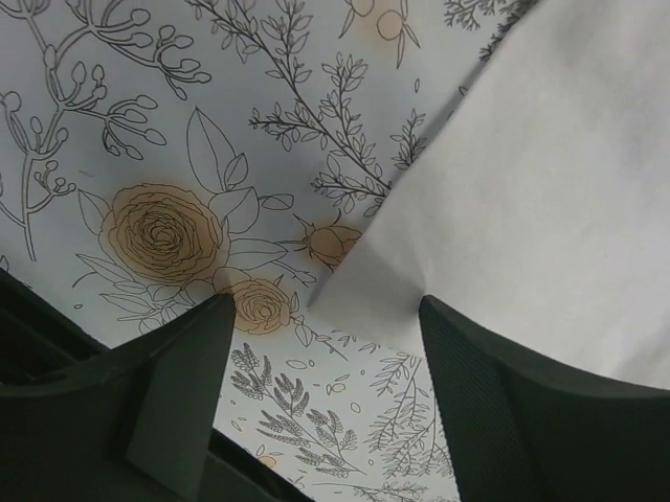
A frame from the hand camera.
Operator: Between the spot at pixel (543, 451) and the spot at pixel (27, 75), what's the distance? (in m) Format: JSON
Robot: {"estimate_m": 0.144}
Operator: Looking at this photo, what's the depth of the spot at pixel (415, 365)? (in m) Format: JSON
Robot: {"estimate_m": 0.174}
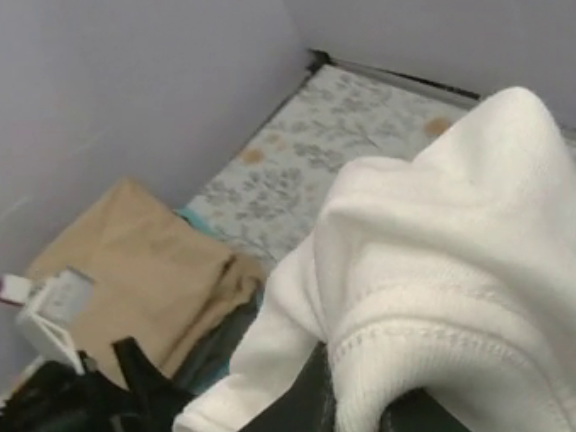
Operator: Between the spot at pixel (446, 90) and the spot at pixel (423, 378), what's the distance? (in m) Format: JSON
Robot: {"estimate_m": 0.823}
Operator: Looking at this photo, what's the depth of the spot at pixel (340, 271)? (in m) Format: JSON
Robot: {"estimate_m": 0.134}
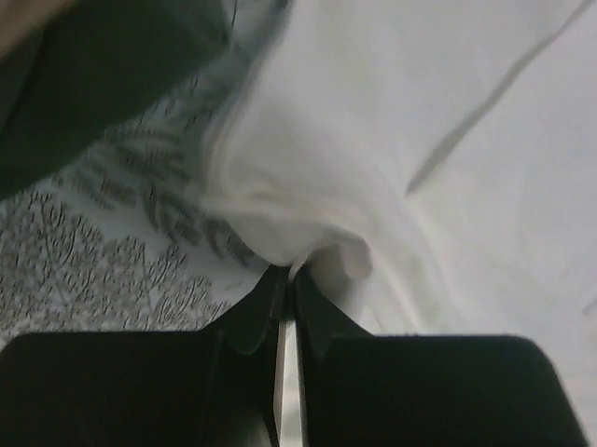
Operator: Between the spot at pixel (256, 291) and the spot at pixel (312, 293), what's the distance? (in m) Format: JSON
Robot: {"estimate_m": 0.017}
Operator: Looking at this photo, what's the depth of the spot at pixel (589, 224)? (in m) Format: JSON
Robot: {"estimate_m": 0.161}
